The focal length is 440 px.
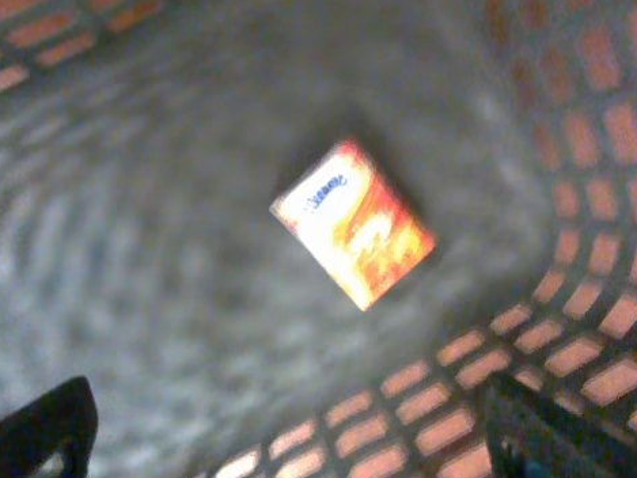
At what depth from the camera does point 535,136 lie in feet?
0.794

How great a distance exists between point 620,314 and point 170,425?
0.244 m

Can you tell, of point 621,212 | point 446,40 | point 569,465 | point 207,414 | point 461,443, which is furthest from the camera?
point 207,414

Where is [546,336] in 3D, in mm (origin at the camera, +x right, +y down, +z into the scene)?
(114, 49, 227)

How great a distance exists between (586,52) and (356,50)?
0.340 ft

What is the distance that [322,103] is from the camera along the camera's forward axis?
237 mm

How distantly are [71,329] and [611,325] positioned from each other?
275 mm

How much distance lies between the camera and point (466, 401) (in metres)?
0.213

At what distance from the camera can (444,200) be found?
256 millimetres

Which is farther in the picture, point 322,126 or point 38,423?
point 322,126

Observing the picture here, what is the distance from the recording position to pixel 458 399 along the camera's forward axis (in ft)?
0.707

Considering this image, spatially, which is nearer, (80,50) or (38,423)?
(38,423)

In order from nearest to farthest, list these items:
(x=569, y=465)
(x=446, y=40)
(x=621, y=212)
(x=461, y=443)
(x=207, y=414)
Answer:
(x=569, y=465) < (x=461, y=443) < (x=621, y=212) < (x=446, y=40) < (x=207, y=414)

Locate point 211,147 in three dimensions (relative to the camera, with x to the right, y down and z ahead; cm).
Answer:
(-5.7, -4.9, 23.2)

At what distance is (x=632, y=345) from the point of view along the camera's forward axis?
19.8 centimetres

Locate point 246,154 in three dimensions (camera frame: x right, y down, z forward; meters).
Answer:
(-0.039, -0.046, 0.236)

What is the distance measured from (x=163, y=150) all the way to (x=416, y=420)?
0.187 metres

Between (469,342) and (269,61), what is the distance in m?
0.186

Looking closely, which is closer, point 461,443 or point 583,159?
point 461,443

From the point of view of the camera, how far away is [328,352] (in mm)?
263

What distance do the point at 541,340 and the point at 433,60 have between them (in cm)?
15.5

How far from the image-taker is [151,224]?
0.234 meters

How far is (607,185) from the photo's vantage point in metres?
0.217
